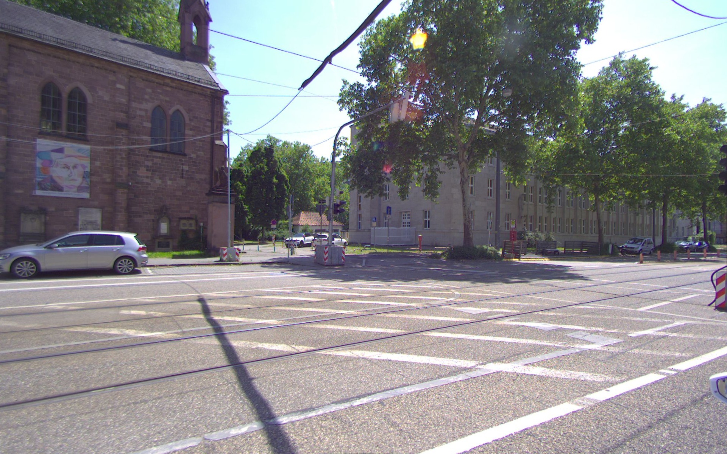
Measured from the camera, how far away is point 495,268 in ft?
54.0

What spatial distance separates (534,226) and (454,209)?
48.1 ft

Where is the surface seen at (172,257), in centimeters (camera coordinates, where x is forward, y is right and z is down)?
(1837, -957, 130)

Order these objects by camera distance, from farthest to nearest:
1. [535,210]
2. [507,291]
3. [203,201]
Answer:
[535,210]
[203,201]
[507,291]

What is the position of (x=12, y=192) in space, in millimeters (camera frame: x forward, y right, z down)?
(16772, -15934, -1601)

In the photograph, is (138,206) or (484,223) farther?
(484,223)

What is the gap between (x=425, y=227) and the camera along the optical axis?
132 ft

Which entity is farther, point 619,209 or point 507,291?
point 619,209

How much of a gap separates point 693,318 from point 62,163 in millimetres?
23830

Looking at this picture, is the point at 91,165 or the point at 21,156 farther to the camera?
the point at 91,165

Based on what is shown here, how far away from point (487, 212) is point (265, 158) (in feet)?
102

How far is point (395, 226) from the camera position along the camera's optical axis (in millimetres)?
40656

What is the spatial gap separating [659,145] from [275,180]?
42723 mm

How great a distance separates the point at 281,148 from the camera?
252 ft

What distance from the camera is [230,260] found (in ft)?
57.1

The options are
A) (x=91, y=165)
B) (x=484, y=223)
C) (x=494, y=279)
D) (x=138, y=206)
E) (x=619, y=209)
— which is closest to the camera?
(x=494, y=279)

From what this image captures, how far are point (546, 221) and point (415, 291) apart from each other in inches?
1779

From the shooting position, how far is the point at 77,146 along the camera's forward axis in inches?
720

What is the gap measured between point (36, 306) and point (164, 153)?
15.8 m

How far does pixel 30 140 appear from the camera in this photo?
1716 cm

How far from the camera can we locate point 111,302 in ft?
25.0

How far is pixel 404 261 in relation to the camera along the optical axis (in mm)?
20712

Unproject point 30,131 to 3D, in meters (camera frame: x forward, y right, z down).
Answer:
(17.11, -15.43, -4.35)
